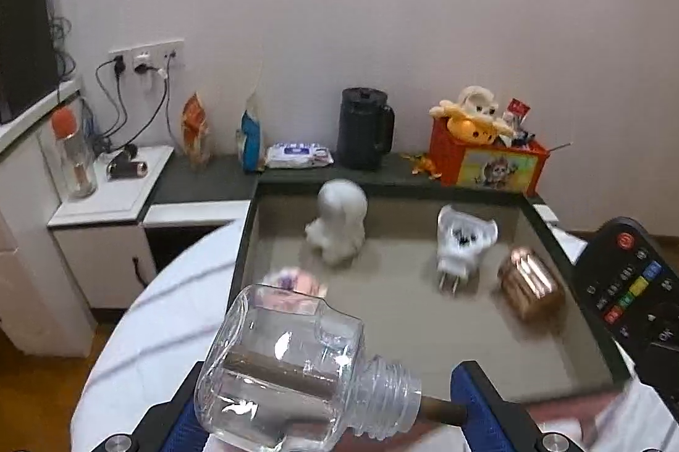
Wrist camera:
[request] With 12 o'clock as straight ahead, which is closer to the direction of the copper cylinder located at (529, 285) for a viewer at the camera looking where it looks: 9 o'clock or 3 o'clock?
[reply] 3 o'clock
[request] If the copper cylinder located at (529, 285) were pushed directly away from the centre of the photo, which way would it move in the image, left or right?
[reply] right
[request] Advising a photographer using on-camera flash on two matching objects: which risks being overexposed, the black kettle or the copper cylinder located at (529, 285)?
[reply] the copper cylinder
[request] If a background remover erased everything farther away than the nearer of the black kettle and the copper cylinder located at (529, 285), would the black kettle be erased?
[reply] yes
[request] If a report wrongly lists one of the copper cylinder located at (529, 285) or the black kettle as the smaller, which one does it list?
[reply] the black kettle
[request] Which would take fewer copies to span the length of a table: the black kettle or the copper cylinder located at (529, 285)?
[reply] the black kettle
